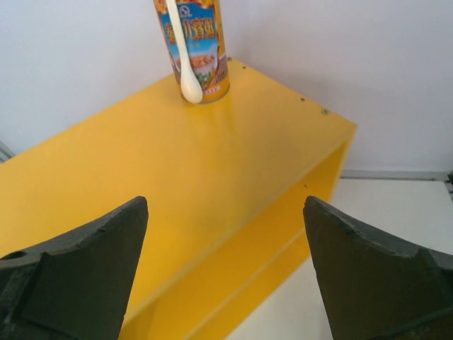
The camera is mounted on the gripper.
### Along the approach axis only, how far from the fingertips to the slim can? In centimeters, please. A rough figure will do.
~20cm

### The gripper must shift which way to line up with the slim can, left or right?
left

